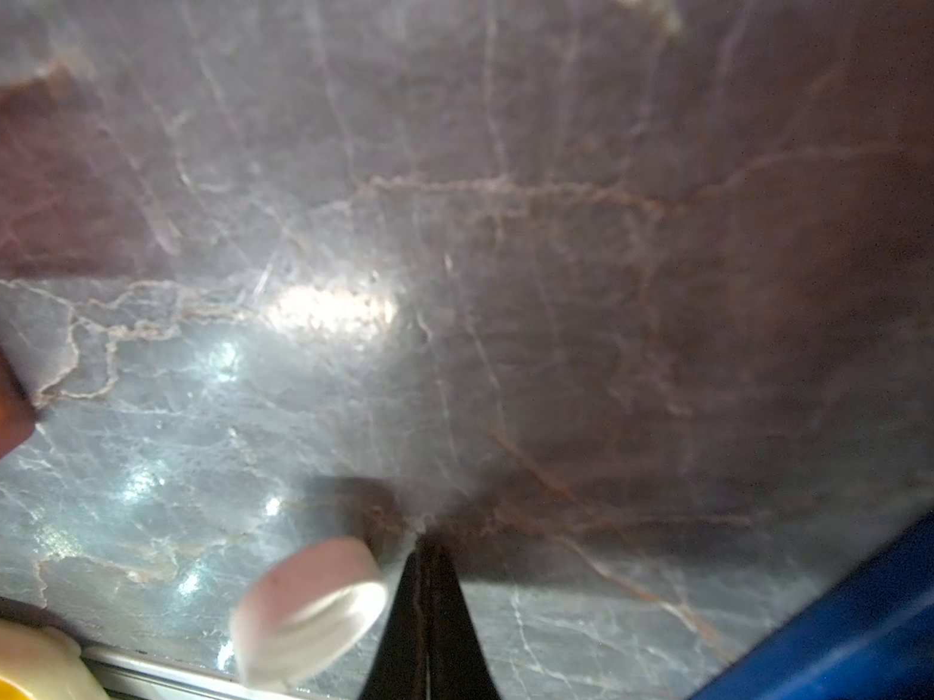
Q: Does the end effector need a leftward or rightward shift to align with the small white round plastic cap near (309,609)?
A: left
